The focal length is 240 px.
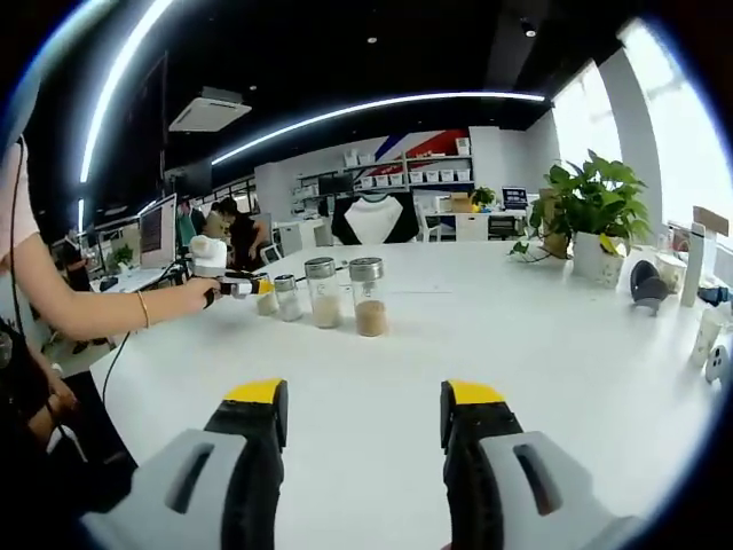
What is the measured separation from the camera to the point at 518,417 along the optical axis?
0.18 metres

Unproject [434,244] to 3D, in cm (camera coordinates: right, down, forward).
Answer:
(32.2, -13.1, 104.8)

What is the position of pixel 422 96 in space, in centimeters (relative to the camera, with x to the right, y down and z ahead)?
(89.0, -267.1, 285.1)

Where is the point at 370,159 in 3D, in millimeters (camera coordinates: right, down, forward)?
(165, -2522, 4933)

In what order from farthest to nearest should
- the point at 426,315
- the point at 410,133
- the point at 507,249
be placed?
the point at 410,133, the point at 507,249, the point at 426,315

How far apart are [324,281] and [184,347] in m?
0.33

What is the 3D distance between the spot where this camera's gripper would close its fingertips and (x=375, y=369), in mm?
197

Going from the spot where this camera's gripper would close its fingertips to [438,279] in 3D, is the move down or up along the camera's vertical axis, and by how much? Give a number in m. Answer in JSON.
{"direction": "up", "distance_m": 0.041}

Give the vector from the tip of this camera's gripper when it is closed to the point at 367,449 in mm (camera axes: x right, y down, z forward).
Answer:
(-7, 113, 59)

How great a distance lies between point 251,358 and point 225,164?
257.54 inches

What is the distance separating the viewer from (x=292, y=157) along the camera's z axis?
5336 millimetres

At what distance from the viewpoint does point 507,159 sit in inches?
151.49

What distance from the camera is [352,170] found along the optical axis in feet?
16.57

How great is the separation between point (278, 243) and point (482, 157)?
163.99 inches

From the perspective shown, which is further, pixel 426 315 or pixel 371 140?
pixel 371 140

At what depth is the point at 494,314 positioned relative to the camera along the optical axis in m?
0.40

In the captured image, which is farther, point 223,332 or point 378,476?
point 223,332

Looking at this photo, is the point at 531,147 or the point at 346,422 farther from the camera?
the point at 531,147

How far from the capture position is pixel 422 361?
31.2 cm

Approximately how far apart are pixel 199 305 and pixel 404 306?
15.89 inches

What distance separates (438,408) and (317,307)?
10.70 inches

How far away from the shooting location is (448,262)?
29.35 inches

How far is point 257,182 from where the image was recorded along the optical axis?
5.32 meters

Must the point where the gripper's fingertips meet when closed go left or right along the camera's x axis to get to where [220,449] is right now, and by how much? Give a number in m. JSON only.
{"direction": "left", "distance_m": 0.054}

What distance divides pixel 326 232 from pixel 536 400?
13.683 feet

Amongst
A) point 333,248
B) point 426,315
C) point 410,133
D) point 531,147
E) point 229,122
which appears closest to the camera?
point 426,315

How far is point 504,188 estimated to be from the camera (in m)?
2.61
